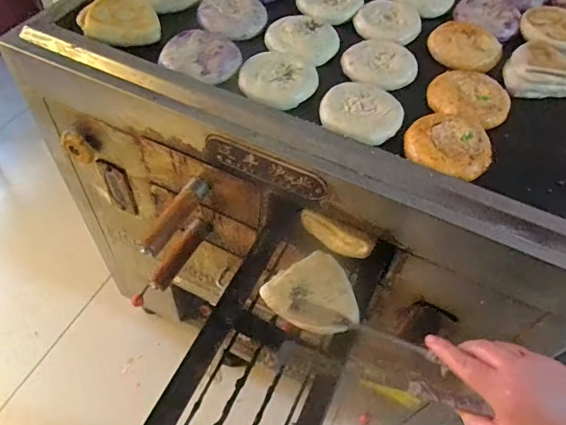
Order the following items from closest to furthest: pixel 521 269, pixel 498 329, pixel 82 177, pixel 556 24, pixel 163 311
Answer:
pixel 521 269 → pixel 498 329 → pixel 556 24 → pixel 82 177 → pixel 163 311

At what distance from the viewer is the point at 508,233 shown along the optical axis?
1.621 ft

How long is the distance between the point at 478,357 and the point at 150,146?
49.6 centimetres

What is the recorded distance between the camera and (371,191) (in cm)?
52.8

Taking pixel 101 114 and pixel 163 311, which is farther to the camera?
pixel 163 311

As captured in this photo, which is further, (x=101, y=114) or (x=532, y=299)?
(x=101, y=114)

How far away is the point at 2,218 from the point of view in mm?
1736

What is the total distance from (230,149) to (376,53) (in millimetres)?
258

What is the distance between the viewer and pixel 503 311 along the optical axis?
0.57 m

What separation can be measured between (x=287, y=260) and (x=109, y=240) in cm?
51.7

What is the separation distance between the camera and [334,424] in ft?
4.25

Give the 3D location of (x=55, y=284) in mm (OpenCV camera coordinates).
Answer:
(-926, 292, 1824)

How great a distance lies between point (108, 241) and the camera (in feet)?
3.34

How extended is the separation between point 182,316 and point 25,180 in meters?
1.19

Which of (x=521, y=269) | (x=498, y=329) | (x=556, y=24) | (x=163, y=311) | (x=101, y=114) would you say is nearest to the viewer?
(x=521, y=269)

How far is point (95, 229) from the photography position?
3.254 feet

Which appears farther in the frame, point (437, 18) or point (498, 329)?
point (437, 18)

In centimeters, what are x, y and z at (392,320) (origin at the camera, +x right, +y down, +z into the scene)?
(17.1, 16.9, 70.7)

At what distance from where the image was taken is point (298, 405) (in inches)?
20.61

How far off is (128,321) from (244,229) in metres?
0.81

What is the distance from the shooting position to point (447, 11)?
744 millimetres

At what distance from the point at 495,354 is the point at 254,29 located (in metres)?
0.54

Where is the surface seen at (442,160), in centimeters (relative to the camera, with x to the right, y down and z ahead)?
(18.3, -6.0, 52.0)
